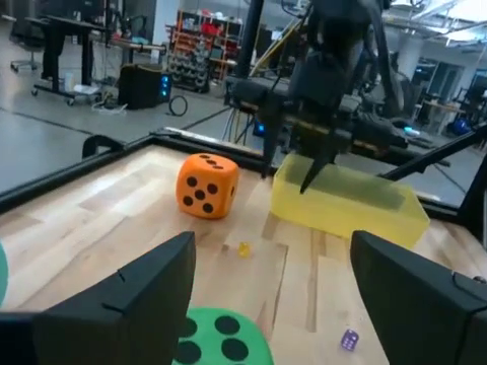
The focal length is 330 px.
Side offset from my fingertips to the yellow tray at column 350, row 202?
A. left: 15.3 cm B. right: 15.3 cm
B.
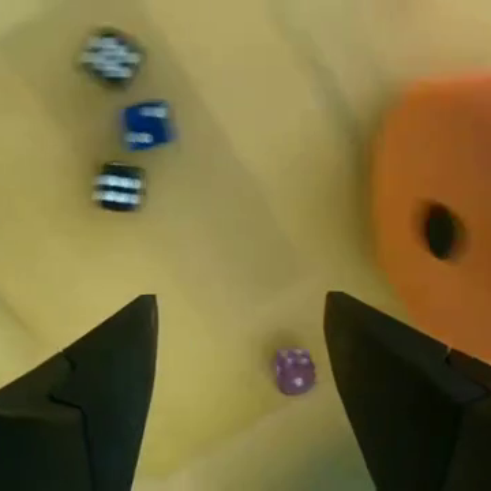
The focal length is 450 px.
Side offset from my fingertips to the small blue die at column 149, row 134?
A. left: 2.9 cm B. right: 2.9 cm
A.
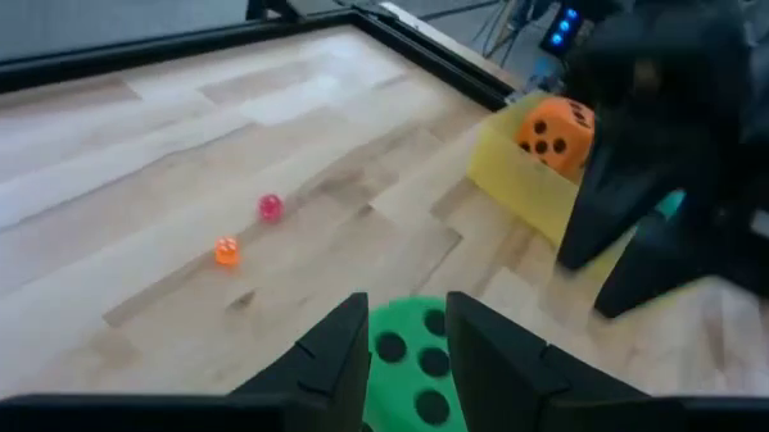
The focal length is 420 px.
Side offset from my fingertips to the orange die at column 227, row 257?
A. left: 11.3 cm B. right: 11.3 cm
A.
